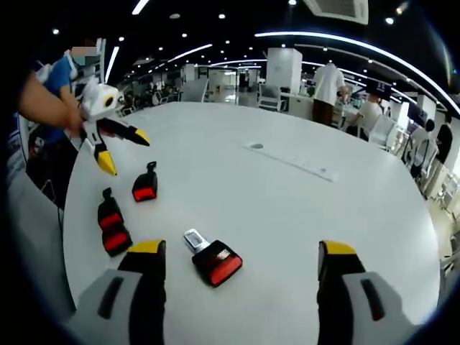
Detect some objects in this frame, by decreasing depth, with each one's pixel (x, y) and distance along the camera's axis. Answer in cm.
- white square pillar: [188, 75]; 528.1 cm
- white square pillar: [252, 73]; 527.4 cm
- white office chair: [161, 100]; 482.1 cm
- white square pillar: [284, 65]; 413.4 cm
- white office chair: [269, 99]; 272.2 cm
- white office chair: [338, 118]; 201.4 cm
- white power strip: [320, 172]; 34.9 cm
- black red seatbelt buckle: [144, 187]; 25.2 cm
- black red seatbelt buckle: [215, 262]; 15.4 cm

